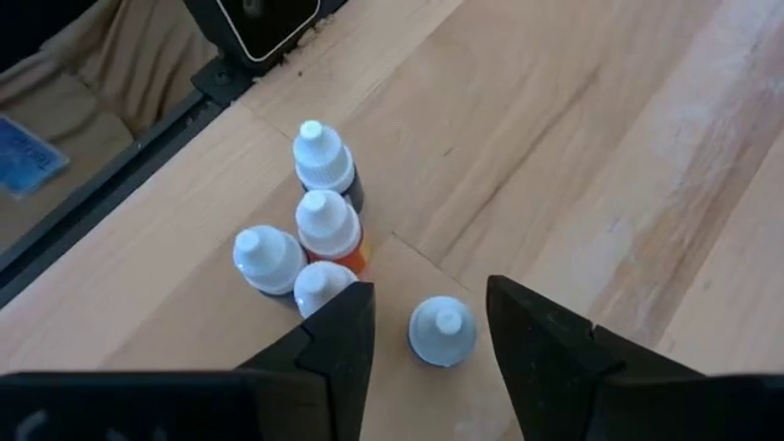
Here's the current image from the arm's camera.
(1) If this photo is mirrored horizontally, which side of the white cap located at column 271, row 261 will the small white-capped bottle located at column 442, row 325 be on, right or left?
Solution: Left
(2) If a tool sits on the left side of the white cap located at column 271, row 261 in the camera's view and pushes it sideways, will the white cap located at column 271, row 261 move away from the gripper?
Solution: No
